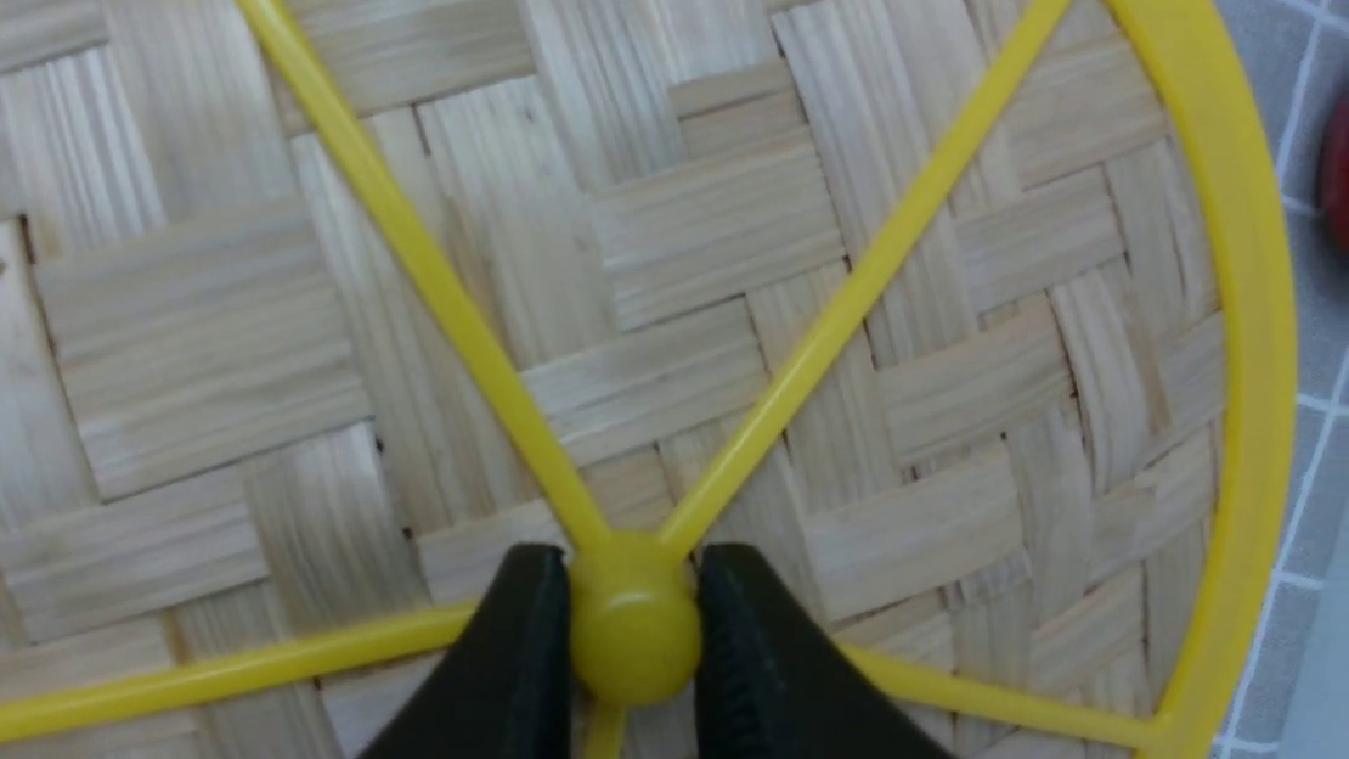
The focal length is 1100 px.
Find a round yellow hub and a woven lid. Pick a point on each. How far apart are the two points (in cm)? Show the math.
Round yellow hub: pixel (633, 596), depth ≈ 10.9 cm
Woven lid: pixel (158, 462), depth ≈ 10.9 cm
Difference in the image plane ≈ 4.9 cm
Depth difference = 10.9 − 10.9 = 0.0 cm
Distance = √(difference in the image plane² + depth difference²) = √(4.9² + 0.0²) = 4.9 cm
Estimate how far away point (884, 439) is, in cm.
12.6
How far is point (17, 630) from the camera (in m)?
0.108
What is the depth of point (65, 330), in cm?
10.7
